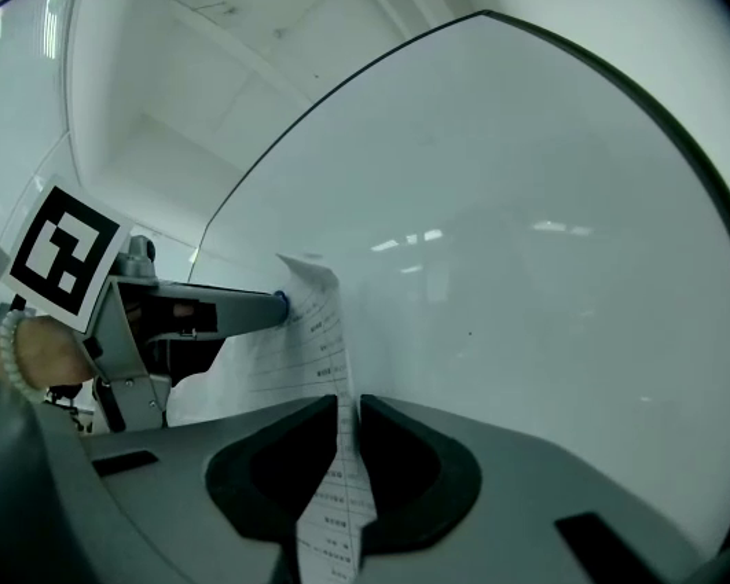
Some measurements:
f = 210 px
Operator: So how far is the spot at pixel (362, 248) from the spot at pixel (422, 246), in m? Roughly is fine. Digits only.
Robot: 0.05
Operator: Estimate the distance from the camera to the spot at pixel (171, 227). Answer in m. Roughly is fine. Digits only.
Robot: 2.00
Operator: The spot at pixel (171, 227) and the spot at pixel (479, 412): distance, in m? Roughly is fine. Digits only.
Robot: 3.34
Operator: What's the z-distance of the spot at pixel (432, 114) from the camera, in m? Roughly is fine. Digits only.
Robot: 0.15
